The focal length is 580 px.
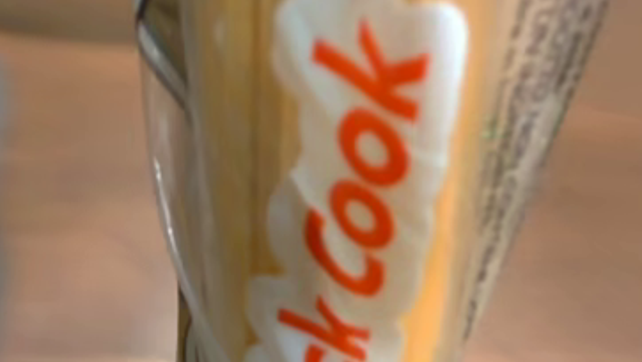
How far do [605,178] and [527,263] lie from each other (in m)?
0.205

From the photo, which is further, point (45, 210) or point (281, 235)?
point (45, 210)

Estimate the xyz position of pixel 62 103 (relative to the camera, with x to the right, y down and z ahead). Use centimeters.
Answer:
(-29.3, -8.8, 63.8)

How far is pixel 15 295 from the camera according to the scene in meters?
0.532

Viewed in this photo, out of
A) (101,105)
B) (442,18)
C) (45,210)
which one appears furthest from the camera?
(101,105)

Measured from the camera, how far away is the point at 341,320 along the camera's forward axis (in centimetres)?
5.7

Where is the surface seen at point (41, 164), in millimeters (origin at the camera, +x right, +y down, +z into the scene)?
(-296, -18, 598)

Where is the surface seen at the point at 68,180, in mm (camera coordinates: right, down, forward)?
(-267, -1, 599)

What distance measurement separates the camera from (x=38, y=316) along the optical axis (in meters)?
0.530

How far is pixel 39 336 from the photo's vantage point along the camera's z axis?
0.522 m

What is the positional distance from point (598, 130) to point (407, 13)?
0.902m

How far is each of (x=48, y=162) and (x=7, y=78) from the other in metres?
0.121

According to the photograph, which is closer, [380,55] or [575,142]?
[380,55]

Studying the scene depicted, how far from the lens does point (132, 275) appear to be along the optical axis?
571 millimetres

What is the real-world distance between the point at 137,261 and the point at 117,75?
23.7 cm

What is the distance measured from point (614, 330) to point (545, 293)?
0.092 m

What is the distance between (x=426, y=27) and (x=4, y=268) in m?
0.591

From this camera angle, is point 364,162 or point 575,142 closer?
point 364,162

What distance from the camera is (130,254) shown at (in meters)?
0.580

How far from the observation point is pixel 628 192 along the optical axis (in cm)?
80.8

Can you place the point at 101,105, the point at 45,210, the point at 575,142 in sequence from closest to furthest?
the point at 45,210 → the point at 101,105 → the point at 575,142

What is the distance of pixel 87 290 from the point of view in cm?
55.3

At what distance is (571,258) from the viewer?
0.728 m
